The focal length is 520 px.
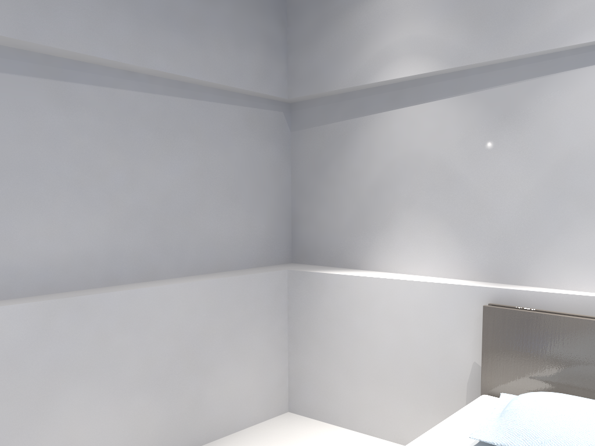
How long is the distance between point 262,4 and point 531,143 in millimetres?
1812

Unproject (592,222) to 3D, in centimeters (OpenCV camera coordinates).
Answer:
(132, 0, 230)

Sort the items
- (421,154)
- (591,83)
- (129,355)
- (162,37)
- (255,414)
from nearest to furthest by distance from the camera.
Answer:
(591,83) → (129,355) → (162,37) → (421,154) → (255,414)

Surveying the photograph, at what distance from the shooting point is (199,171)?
2.98 meters

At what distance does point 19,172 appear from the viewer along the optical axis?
2.28 meters

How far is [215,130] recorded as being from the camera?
3.06 meters

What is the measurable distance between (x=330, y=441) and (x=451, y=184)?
155 centimetres

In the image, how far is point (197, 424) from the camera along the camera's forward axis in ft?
9.11

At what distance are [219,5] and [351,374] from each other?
224 cm

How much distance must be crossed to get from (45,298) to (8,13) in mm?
1204

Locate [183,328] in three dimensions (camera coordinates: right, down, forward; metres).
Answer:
(-0.60, 0.56, 2.70)

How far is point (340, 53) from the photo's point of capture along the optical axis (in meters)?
3.10

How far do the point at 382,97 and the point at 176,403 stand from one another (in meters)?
2.05

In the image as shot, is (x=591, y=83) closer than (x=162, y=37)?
Yes

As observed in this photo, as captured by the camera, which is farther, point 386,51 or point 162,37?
point 386,51

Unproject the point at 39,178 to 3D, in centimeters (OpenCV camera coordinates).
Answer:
(-117, -20, 234)

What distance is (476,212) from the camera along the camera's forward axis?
2.66m

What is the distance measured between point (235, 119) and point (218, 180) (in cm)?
41

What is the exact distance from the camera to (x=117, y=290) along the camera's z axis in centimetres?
249

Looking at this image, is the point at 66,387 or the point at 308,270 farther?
the point at 308,270

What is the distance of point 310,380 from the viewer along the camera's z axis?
10.3 ft

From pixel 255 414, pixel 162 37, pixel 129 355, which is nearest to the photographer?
pixel 129 355

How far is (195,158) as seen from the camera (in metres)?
2.96
